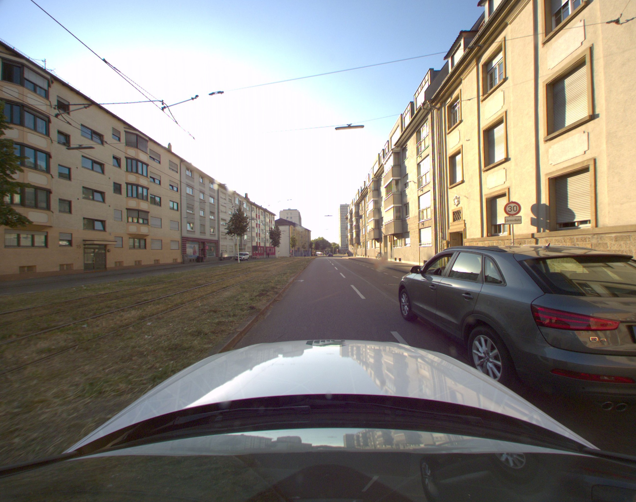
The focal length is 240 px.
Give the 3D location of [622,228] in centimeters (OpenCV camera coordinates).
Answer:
(815, -56, 646)

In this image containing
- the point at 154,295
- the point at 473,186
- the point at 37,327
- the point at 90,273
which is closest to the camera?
the point at 37,327

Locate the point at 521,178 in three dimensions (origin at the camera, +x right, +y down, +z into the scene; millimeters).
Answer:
(8134, -2854, 9728)

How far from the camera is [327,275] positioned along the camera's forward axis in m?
14.8

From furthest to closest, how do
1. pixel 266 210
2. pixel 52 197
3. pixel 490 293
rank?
1. pixel 266 210
2. pixel 52 197
3. pixel 490 293

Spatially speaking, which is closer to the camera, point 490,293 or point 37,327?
point 490,293

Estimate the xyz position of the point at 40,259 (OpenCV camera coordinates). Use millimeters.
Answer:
(-21224, 759, 17922)

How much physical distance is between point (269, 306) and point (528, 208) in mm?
10569

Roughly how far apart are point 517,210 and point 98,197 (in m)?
33.0

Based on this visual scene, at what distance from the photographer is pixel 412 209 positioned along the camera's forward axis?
21332 millimetres

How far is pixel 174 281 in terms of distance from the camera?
13.1 m

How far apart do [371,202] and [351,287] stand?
2745 centimetres

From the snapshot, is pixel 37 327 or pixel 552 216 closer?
pixel 37 327

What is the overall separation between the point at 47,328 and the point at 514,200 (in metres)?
14.7

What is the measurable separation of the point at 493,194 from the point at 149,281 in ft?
59.1

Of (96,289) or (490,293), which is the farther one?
(96,289)

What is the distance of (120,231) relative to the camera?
2490 centimetres

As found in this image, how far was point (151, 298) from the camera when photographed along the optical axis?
26.0ft

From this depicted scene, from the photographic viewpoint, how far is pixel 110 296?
28.1 ft

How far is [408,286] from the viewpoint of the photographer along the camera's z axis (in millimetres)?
4970

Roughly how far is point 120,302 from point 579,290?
33.5 feet

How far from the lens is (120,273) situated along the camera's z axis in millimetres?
21919

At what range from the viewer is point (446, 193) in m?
15.7
